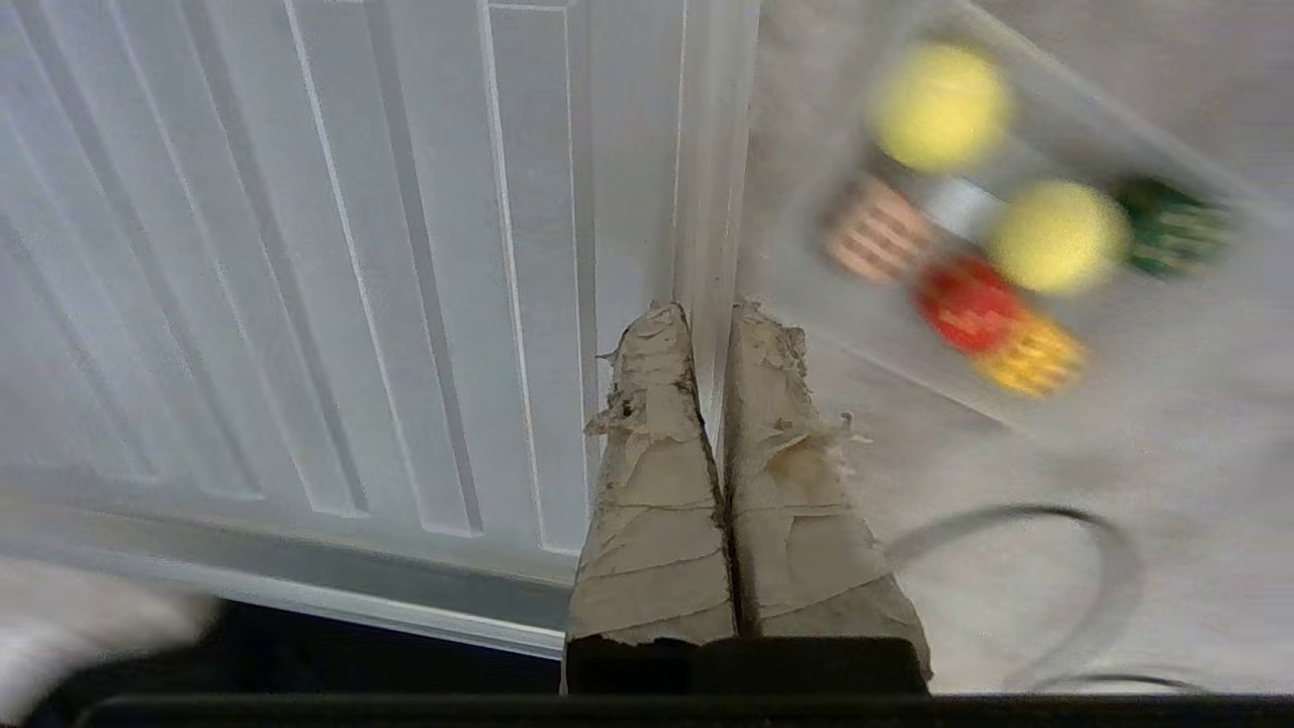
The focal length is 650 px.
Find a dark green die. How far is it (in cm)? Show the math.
Location: (1179, 223)
Endpoints: (1148, 273), (1184, 193)
Apparent size = √((1184 − 1148)² + (273 − 193)²) = 88 px
Real size ≈ 5.0 cm
Distance = focal length × real size / apparent size = 650 × 5.0 / 88 = 36.9 cm
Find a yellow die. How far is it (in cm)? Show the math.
Location: (1035, 362)
Endpoints: (1003, 386), (1065, 333)
Apparent size = √((1065 − 1003)² + (386 − 333)²) = 82 px
Real size ≈ 5.5 cm
Distance = focal length × real size / apparent size = 650 × 5.5 / 82 = 43.6 cm
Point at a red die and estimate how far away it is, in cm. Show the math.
Location: (967, 301)
Endpoints: (930, 268), (1004, 339)
Apparent size = √((1004 − 930)² + (339 − 268)²) = 103 px
Real size ≈ 7.0 cm
Distance = focal length × real size / apparent size = 650 × 7.0 / 103 = 44.2 cm
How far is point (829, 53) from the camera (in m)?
0.354
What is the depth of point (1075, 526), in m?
0.530
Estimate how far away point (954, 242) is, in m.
0.406
